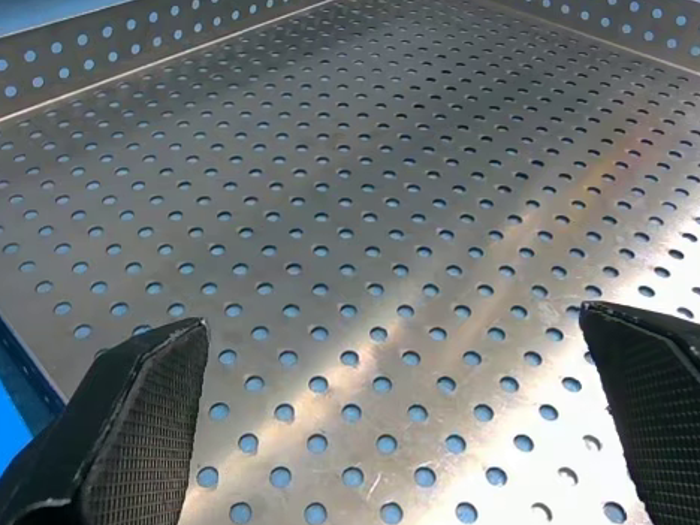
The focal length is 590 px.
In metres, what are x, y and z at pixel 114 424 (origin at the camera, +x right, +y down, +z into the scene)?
(-0.027, 0.019, 0.068)

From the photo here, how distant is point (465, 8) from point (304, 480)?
0.40m

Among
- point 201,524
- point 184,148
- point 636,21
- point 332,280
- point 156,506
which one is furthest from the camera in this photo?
point 636,21

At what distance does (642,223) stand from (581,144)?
0.07 metres

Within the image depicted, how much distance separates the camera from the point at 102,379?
0.08m

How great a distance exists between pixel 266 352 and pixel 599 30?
358 millimetres

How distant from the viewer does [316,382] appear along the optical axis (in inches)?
9.03

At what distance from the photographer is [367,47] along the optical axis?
411 millimetres

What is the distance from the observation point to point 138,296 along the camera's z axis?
0.25m

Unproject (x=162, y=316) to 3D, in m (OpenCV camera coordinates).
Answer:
(-0.078, 0.023, 0.247)

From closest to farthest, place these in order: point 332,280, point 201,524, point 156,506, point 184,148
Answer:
point 156,506 → point 201,524 → point 332,280 → point 184,148

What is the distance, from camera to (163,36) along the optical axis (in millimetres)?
385

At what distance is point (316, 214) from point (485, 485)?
149mm

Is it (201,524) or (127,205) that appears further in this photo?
(127,205)

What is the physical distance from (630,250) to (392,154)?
5.13 inches

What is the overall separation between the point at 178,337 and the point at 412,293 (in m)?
0.18

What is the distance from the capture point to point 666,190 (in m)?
0.32

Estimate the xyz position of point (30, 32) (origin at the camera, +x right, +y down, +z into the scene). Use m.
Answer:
(-0.185, -0.134, 0.334)

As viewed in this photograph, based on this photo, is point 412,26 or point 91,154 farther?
point 412,26

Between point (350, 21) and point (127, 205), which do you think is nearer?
point (127, 205)

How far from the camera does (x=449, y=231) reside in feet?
0.95

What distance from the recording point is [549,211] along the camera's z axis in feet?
0.99

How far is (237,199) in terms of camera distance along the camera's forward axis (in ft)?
0.98
